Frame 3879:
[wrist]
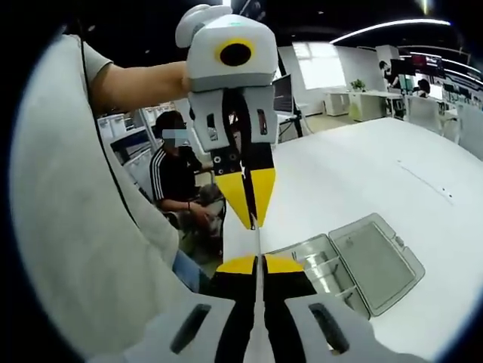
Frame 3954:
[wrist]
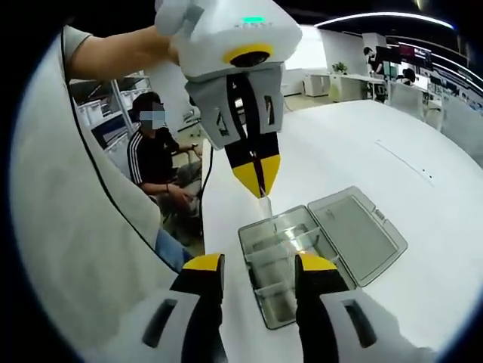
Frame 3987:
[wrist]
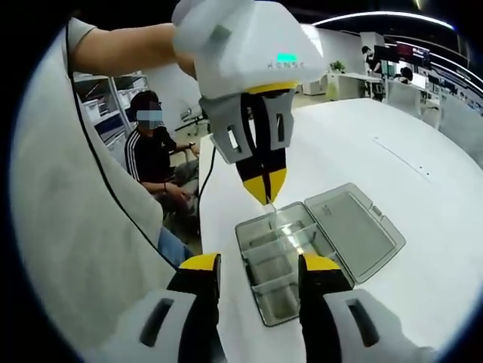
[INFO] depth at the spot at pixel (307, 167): 0.39 meters
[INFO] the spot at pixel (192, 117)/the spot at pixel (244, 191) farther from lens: the spot at pixel (192, 117)
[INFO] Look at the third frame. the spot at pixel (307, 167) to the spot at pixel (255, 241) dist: 0.23 meters
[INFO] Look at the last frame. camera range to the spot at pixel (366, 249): 0.18 meters
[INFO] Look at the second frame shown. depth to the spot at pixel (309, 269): 0.08 meters
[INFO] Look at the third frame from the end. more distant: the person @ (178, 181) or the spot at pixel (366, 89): the spot at pixel (366, 89)
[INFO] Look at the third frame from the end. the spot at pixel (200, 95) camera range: 0.12 meters
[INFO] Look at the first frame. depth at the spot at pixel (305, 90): 3.84 meters
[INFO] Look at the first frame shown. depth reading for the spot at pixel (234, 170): 0.12 meters
